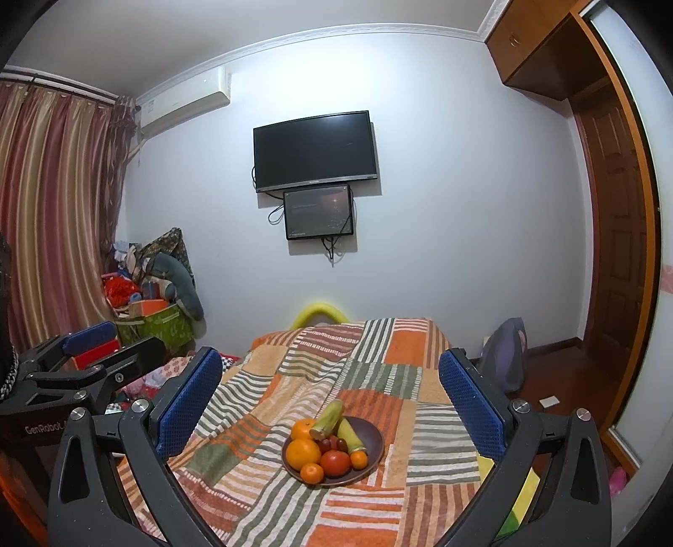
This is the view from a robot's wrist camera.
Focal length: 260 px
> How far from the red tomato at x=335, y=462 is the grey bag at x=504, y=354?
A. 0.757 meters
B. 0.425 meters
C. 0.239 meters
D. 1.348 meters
D
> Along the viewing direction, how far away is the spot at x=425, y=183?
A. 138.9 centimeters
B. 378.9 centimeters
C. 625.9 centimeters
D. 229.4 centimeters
A
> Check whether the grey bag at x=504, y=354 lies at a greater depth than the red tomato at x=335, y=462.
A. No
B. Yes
B
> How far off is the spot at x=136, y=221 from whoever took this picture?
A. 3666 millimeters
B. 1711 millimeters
B
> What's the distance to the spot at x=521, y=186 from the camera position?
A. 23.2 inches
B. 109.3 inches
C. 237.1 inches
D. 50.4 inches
D
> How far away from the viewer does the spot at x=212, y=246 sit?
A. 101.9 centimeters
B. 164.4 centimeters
B
